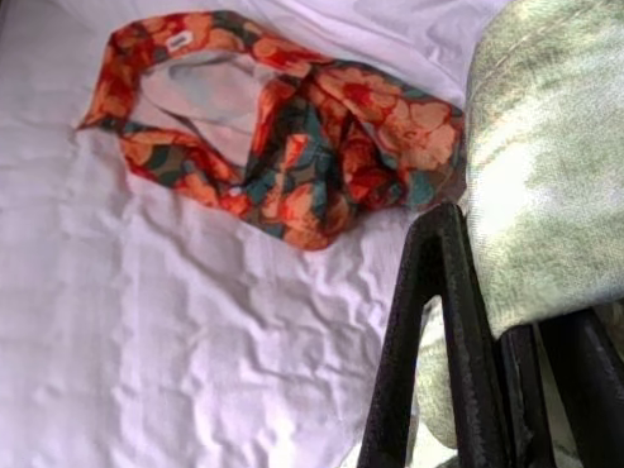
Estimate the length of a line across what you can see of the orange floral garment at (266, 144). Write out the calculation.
True size ~ 20.2 cm
Opposite edges: (235, 215), (309, 51)
Apparent size = sqrt((309 - 235)**2 + (215 - 51)**2) = 180 px
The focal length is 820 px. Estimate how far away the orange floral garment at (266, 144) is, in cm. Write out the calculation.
Depth = focal length * true size / apparent size = 820 * 20.2 / 180 = 92.0 cm
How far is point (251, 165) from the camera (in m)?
0.886
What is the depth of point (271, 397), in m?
0.754
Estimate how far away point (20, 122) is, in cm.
98.5
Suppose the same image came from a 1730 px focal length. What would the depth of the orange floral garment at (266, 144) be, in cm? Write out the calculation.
Depth = focal length * true size / apparent size = 1730 * 20.2 / 180 = 194.1 cm
